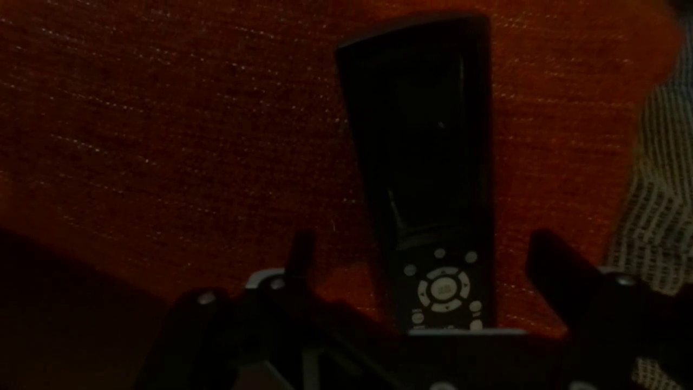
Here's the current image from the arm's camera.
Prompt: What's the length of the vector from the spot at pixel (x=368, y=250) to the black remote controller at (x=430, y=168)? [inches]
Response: I get 2.6 inches.

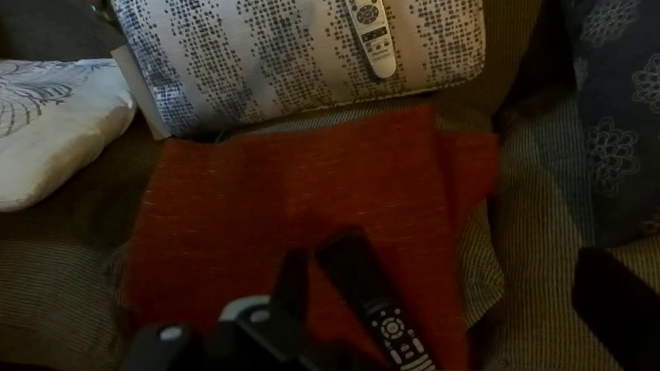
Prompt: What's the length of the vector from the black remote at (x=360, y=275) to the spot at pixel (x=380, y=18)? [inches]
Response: I get 13.9 inches.

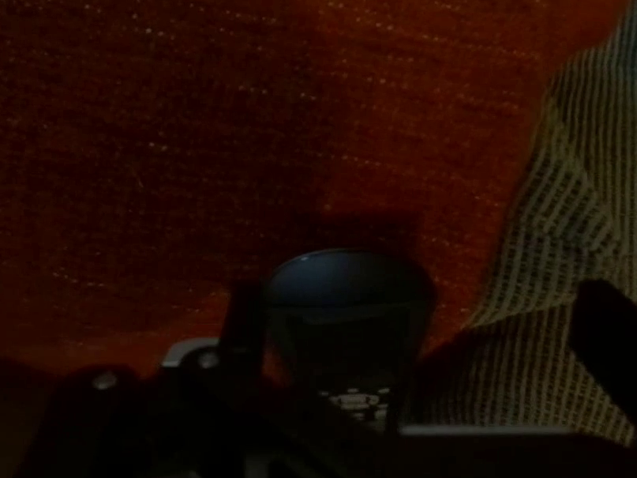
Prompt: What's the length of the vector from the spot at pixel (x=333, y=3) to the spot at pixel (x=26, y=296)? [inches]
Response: I get 6.8 inches.

